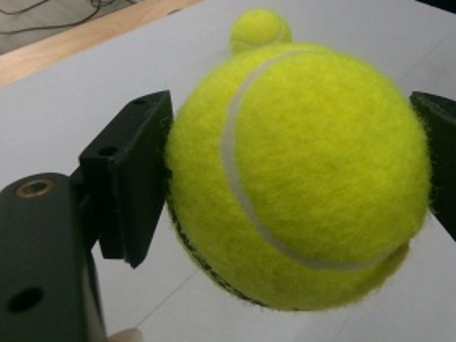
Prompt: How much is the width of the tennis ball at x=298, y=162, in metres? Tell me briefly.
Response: 0.064 m

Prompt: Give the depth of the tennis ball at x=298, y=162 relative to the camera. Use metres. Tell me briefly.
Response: Roughly 0.072 m from the viewpoint.

